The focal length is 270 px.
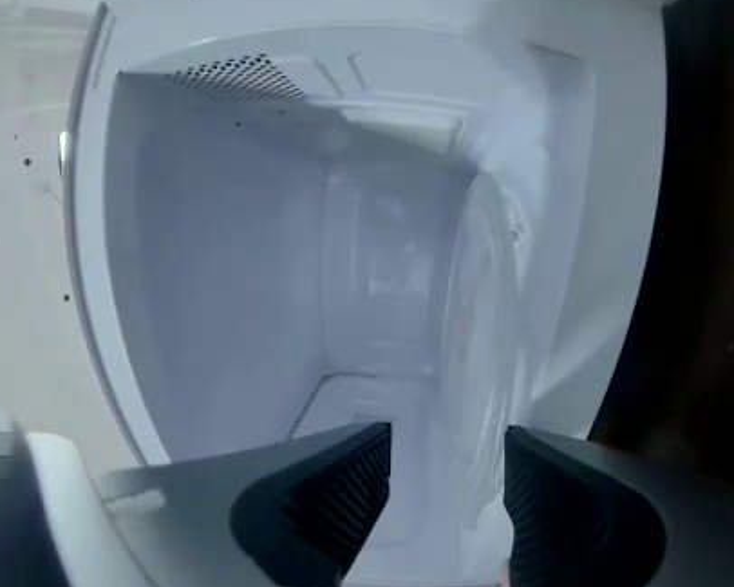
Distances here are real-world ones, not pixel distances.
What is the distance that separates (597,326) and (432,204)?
0.254 meters

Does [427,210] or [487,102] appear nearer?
[487,102]

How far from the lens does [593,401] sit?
79 millimetres

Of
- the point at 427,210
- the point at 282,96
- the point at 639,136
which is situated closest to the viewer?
the point at 639,136

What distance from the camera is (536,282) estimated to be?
100mm

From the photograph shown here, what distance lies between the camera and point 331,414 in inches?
13.35

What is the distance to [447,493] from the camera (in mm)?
204

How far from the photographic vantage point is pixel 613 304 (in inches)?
2.72

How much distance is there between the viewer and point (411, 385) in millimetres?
372

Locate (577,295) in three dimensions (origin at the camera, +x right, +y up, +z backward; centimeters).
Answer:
(6.9, -0.1, -7.2)

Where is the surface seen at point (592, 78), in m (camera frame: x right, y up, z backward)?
(0.065, 0.071, -0.053)

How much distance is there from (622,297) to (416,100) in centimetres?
12.9

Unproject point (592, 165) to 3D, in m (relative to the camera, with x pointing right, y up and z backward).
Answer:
(0.067, 0.041, -0.061)

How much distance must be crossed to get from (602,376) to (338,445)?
0.321ft

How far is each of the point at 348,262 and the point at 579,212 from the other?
29.9cm

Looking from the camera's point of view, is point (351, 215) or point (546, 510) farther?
point (351, 215)

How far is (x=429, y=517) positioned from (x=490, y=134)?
29.5 cm

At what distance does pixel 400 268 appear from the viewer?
0.342 metres

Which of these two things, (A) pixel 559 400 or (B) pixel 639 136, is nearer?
(B) pixel 639 136

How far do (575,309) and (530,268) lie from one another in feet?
0.107

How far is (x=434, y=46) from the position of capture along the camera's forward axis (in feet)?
0.239

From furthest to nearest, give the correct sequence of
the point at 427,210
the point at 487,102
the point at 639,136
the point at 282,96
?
the point at 427,210 > the point at 282,96 > the point at 487,102 > the point at 639,136

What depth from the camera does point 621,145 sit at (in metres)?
0.055
